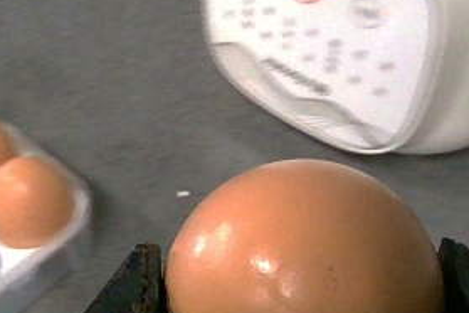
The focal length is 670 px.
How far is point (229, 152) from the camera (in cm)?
41.2
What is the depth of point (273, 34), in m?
0.38
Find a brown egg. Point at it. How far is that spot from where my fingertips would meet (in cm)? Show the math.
Where the fingertips would meet: pixel (282, 268), depth ≈ 10.0 cm
Brown egg: pixel (305, 273), depth ≈ 8.4 cm
Ahead = object depth − fingertip depth = 8.4 − 10.0 = -1.6 cm
Right of the fingertips ≈ 0.2 cm
Down from the fingertips ≈ -0.3 cm
Distance = √(ahead² + right² + down²) = √((-1.6)² + 0.2² + (-0.3)²) = 1.6 cm
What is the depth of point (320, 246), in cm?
8.5
